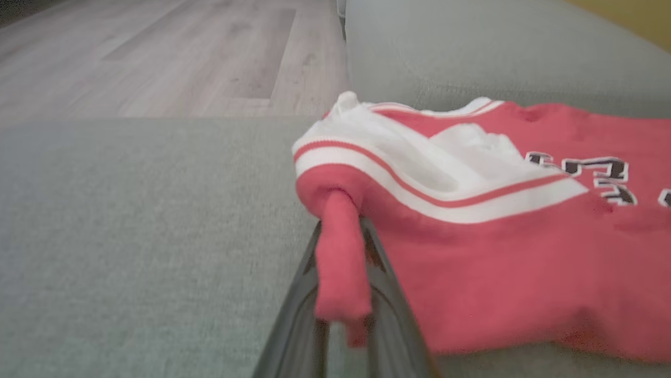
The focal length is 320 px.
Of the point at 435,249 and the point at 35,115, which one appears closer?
the point at 435,249

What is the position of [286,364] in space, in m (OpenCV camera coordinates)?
(-0.009, 0.034, 0.059)

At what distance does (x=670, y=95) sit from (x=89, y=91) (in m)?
1.472

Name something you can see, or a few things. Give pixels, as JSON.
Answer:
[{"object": "red jersey", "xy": [339, 259]}]

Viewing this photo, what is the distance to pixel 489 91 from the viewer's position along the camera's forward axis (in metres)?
0.412

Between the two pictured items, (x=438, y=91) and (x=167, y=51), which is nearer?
(x=438, y=91)

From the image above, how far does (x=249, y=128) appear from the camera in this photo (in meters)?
0.239

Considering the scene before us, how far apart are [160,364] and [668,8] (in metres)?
0.974

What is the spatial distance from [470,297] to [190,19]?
203.1cm

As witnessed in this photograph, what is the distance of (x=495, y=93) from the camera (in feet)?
1.351

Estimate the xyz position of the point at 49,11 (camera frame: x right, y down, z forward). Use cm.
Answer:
(-163.2, -101.6, 178.9)

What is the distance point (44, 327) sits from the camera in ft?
0.374

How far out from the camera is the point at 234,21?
66.88 inches

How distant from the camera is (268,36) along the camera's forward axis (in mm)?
1547

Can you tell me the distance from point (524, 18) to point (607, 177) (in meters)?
0.494

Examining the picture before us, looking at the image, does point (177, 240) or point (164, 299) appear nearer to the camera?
point (164, 299)

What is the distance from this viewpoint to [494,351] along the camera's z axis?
0.357 ft

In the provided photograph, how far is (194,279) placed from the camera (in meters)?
0.130
